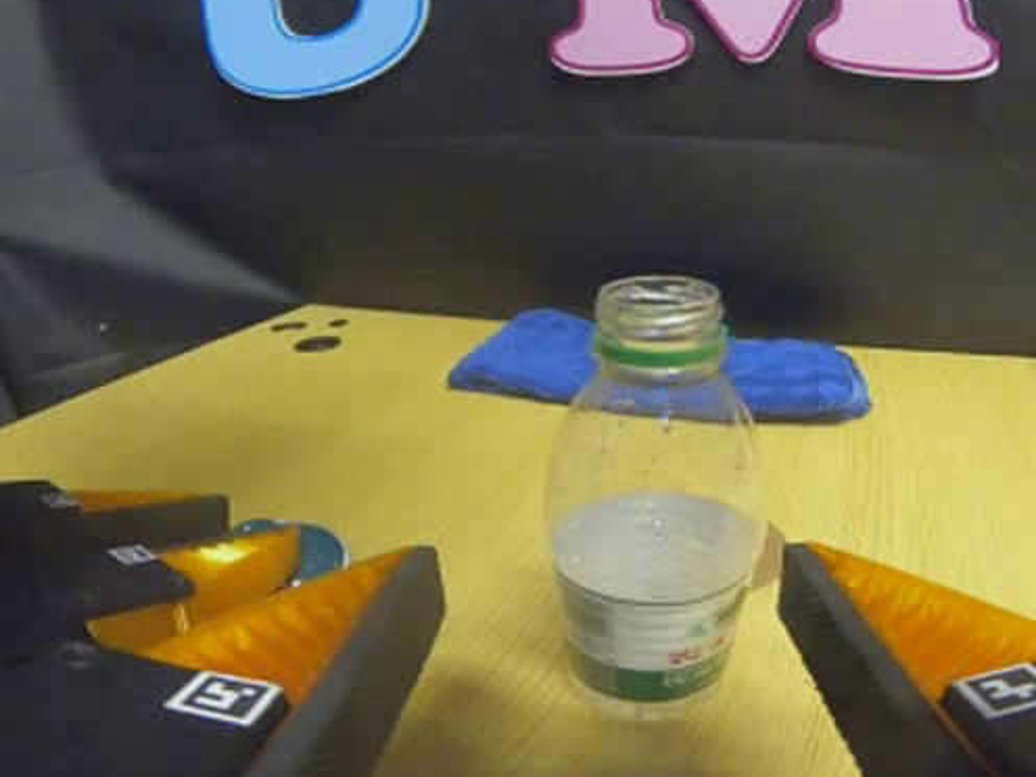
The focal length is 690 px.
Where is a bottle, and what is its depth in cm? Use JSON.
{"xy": [652, 473], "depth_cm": 19.9}
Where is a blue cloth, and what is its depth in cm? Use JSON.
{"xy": [828, 389], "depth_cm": 52.6}
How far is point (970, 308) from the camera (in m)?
0.61
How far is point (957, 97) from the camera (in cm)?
50.8
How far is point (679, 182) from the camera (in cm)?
62.8
